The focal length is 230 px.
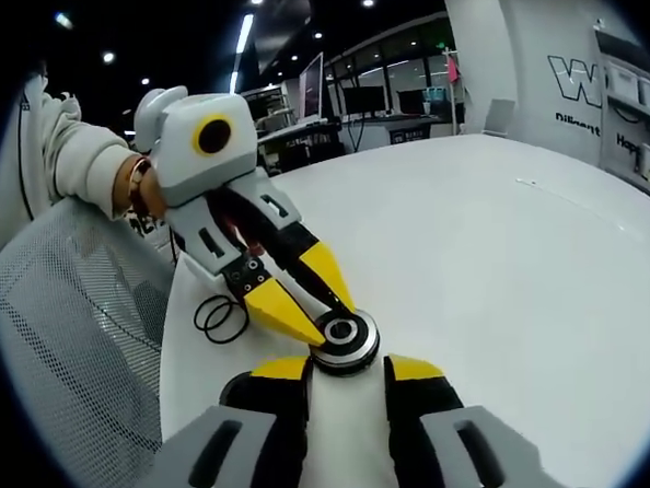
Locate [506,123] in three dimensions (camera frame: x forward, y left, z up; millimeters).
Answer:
(1368, -1577, 1090)

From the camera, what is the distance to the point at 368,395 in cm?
10.7

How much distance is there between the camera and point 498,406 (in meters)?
0.074

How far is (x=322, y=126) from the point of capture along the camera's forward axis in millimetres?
697

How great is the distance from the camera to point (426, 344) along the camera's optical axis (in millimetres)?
125

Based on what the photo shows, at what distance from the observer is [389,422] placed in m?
0.090

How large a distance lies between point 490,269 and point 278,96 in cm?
572.1

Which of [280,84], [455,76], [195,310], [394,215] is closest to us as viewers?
[195,310]

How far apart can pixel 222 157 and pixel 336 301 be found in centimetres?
11.1

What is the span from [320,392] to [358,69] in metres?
5.259

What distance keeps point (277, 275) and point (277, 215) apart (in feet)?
0.280

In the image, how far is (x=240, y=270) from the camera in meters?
0.127

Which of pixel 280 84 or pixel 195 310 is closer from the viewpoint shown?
pixel 195 310

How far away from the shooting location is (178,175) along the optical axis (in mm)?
107

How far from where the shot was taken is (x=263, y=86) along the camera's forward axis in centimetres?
456.4

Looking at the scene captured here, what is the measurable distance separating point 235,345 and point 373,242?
0.533 feet

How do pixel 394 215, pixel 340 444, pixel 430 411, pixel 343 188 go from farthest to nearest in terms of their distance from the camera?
pixel 343 188
pixel 394 215
pixel 340 444
pixel 430 411

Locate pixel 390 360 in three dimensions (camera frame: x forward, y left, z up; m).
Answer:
(0.100, -0.031, -0.057)

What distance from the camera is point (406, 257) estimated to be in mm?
202

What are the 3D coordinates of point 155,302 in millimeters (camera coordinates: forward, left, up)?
(228, 214, -72)

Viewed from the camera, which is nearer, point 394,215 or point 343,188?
point 394,215

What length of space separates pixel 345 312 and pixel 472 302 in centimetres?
9.5
